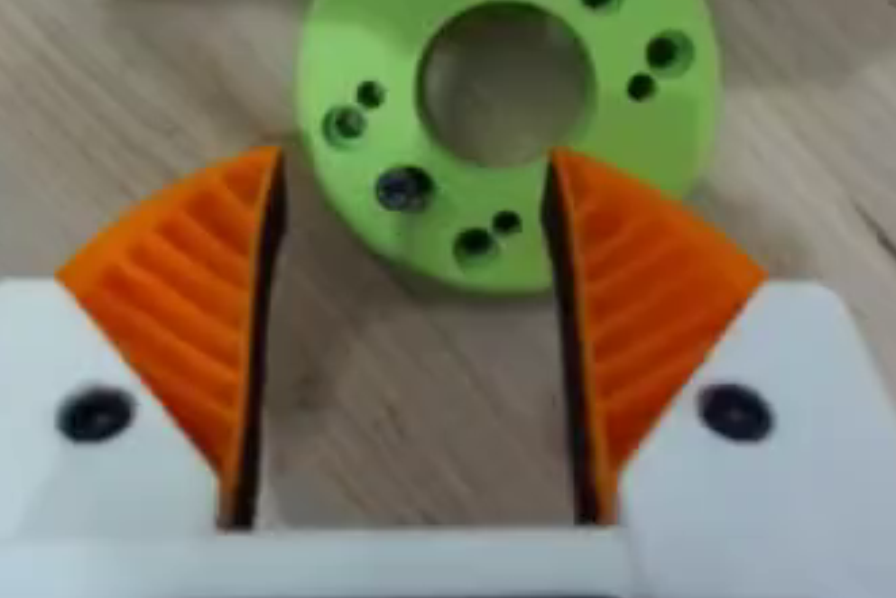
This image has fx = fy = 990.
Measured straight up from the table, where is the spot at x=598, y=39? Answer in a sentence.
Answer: Its height is 2.0cm.
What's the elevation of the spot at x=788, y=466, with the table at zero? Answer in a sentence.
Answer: It's 12.4cm up.
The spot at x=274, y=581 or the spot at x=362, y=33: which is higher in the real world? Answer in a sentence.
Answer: The spot at x=274, y=581 is higher.
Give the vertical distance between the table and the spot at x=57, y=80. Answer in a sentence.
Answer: Its height is 0.0cm.
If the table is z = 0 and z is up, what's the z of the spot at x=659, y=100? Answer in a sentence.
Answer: It's 2.0cm up.
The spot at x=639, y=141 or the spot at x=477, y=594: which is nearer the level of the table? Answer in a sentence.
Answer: It's the spot at x=639, y=141.
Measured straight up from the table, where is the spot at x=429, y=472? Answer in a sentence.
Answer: Its height is 0.0cm.
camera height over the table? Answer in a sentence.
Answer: It's 22.6cm up.
